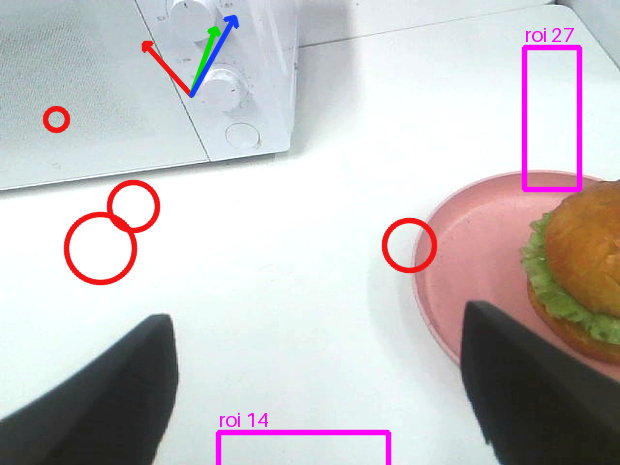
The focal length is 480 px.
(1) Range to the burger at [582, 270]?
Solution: about 29.8 centimeters
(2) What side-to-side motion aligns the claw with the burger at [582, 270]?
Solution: 16.9 centimeters right
